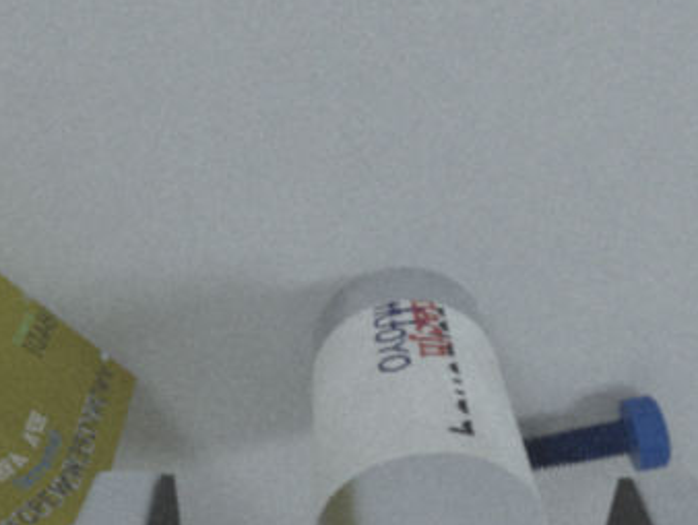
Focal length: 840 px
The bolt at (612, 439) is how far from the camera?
21.0 centimetres.

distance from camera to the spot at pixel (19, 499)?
16.9 centimetres.

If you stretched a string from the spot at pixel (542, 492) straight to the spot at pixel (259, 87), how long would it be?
13.9 centimetres.

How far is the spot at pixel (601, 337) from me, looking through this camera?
21.0 centimetres.

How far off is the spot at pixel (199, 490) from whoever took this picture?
23.0 centimetres.

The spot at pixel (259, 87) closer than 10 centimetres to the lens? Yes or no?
No.

